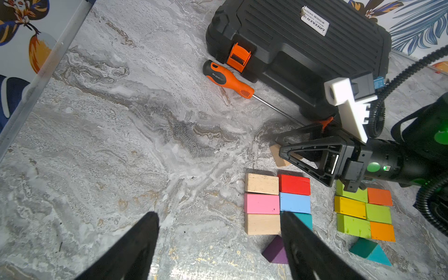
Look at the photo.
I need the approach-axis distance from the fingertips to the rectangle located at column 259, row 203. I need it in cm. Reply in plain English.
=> Along where the gripper points, the separation between its tips and the rectangle located at column 259, row 203 is 12.5 centimeters.
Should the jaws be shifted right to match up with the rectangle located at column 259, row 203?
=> yes
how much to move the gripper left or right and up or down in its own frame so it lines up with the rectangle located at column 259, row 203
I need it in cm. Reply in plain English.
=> Aligning the claw with the rectangle located at column 259, row 203 in gripper coordinates takes 6.6 centimeters right and 13.4 centimeters down.
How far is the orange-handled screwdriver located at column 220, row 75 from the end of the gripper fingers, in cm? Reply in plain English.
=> Measured from the fingertips, the orange-handled screwdriver located at column 220, row 75 is 25.1 centimeters away.
